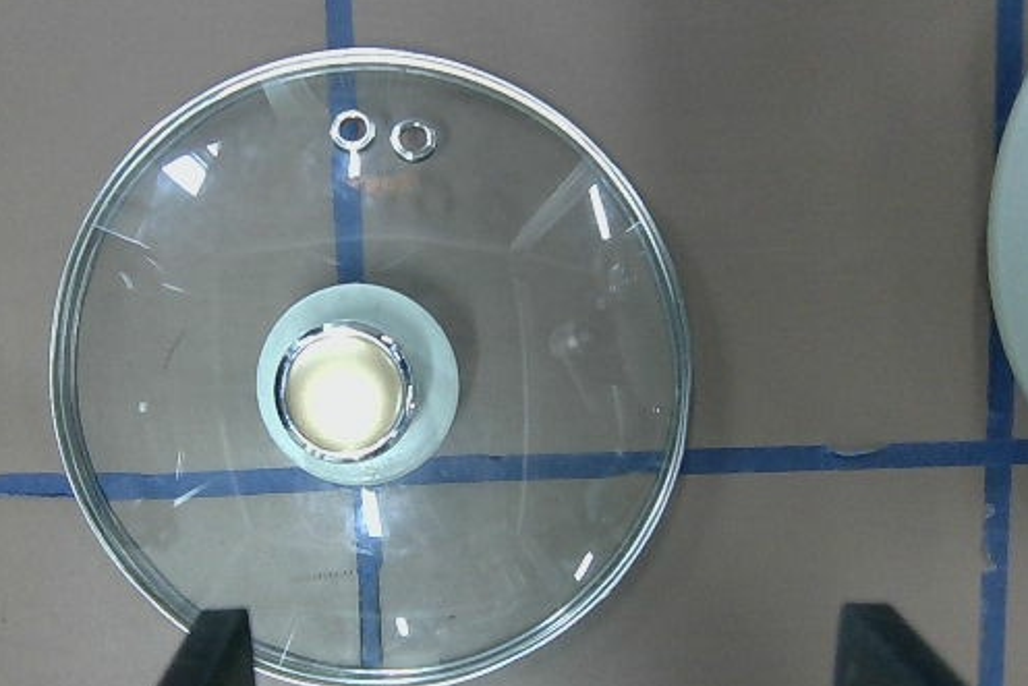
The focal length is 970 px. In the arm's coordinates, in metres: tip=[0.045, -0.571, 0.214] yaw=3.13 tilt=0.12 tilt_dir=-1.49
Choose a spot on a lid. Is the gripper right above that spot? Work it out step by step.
Lid: pixel (369, 351)
Going straight down, the gripper lands at: (523, 454)
Gap right in the picture ≈ -0.047 m
Gap up in the picture ≈ 0.041 m
Picture right, in the arm's axes = (cos(yaw), sin(yaw)) = (cos(3.13), sin(3.13)) = (-1.000, 0.012)
Picture up, in the arm's axes = (-sin(yaw), cos(yaw)) = (-0.012, -1.000)
Move = gap right × picture right + gap up × picture up = -0.047 × (-1.000, 0.012) + 0.041 × (-0.012, -1.000) = (0.047, -0.042) m
New position = tip + move = (0.045, -0.571) + (0.047, -0.042) = (0.092, -0.613) m
Distance to move = √(0.047² + (-0.042)²) = 0.063 m
Lined up (within 0.02 m)? 0.063 ≥ 0.02, so no
